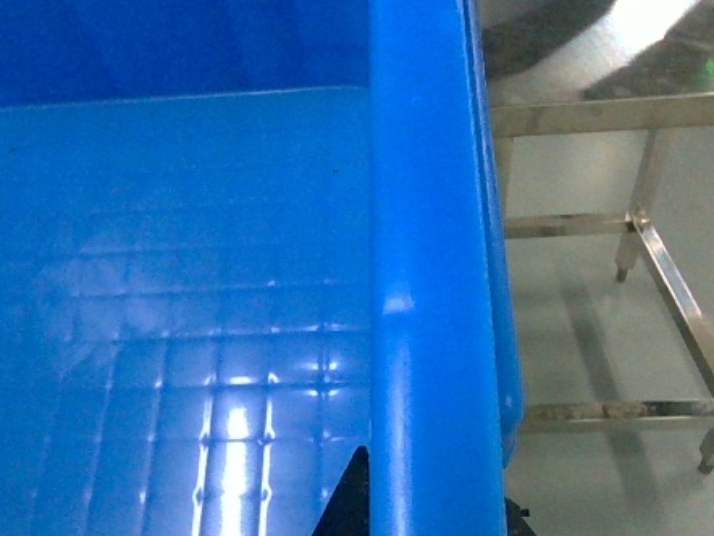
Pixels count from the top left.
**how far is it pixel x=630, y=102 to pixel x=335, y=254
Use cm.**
66.7 centimeters

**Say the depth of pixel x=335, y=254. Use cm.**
27.6 centimeters

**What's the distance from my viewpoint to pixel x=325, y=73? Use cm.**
30.2 centimeters

